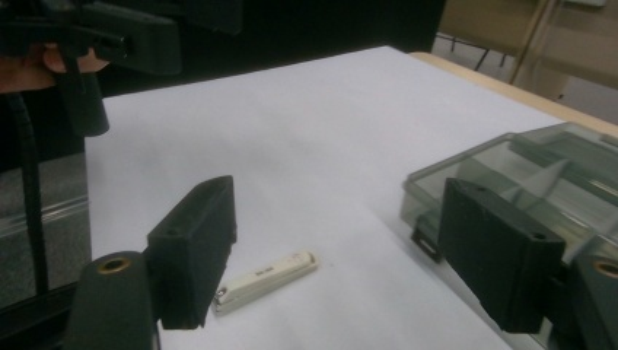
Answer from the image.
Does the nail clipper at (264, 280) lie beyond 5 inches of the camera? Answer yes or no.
yes
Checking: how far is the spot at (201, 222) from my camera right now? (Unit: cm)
7.2 centimetres
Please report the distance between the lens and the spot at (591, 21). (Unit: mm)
1212 millimetres
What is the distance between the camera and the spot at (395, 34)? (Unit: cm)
117.8 centimetres
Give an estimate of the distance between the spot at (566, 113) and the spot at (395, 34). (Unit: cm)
86.4 centimetres
